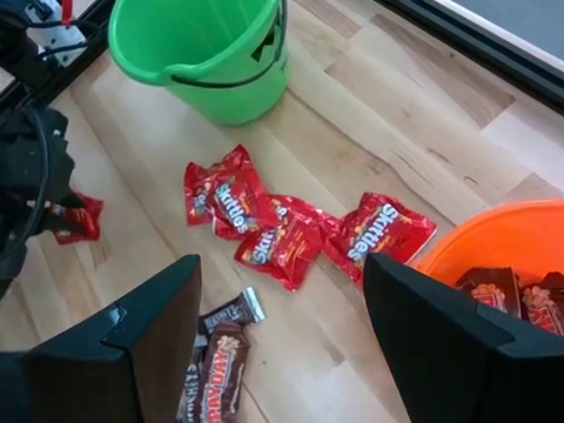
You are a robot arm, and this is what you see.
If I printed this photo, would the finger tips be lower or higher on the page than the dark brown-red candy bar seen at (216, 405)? Higher.
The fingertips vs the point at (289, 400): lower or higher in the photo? Higher.
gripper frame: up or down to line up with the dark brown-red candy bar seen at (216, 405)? Down.
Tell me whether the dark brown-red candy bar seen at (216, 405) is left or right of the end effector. Left.
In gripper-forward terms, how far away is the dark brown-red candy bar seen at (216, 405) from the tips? 142 mm.
